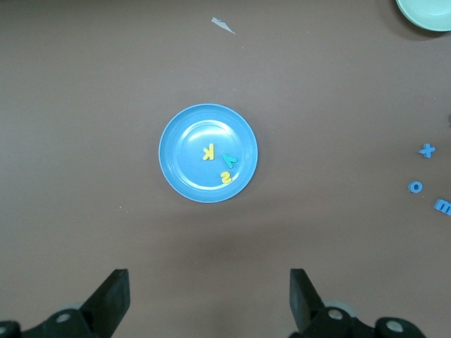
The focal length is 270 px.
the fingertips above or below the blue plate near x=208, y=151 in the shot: Below
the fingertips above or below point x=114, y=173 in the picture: Below
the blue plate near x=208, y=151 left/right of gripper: Left
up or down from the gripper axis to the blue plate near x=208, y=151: Up
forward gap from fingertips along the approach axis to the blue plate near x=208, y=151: 40.1cm
